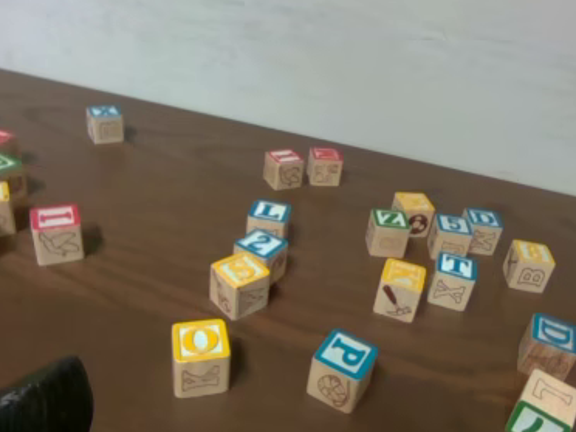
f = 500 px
Before grasping the numbered cube at x=545, y=414, does the gripper need to go left? Answer yes or no. no
Before grasping the red-lettered cube at x=56, y=220, does the gripper need to go left? Answer yes or no. yes
Question for the scene: gripper goes 10 cm ahead in its facing direction — is the red-lettered cube at x=56, y=220 still beyond it? Answer yes or no. yes
How far to go forward till I'm level with the numbered cube at x=545, y=414? Tell me briefly. Something like 13.8 cm.
Vertical misalignment, gripper frame, to the numbered cube at x=545, y=414: how much and which way? Tell me briefly. 14.5 cm down in the tool frame.
